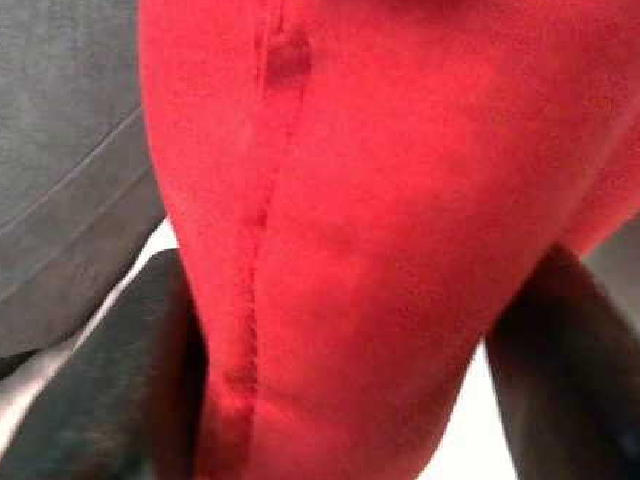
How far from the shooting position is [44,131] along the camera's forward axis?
0.33 m

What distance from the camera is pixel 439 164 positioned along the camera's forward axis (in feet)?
0.19

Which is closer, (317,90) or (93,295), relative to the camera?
(317,90)

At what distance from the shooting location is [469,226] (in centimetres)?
5.8

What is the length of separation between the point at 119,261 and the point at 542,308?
37.9cm

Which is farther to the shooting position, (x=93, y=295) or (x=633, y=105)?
(x=93, y=295)

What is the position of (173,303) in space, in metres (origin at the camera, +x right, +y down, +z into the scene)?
(-0.017, 0.008, 0.070)

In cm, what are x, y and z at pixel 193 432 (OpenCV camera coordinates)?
(-1.5, 2.3, 7.0)

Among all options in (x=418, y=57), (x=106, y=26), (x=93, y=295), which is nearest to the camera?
(x=418, y=57)

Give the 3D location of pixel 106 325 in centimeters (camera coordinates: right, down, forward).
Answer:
(-2.4, 1.0, 6.7)

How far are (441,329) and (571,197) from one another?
1.9 centimetres

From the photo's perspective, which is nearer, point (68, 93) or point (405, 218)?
point (405, 218)

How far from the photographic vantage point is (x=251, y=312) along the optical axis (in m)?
0.06

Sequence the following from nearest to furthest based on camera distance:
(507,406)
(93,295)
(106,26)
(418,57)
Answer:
(418,57) → (507,406) → (106,26) → (93,295)

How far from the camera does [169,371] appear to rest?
6.2 cm

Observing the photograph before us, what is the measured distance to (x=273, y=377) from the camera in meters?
0.06

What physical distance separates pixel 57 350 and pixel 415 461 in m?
0.41

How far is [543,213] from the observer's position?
0.198 ft

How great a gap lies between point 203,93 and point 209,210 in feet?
0.04

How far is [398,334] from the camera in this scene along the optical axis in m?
0.06

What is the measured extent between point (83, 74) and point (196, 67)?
295 mm

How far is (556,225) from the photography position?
2.50 inches

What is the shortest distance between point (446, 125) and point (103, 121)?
31.8cm
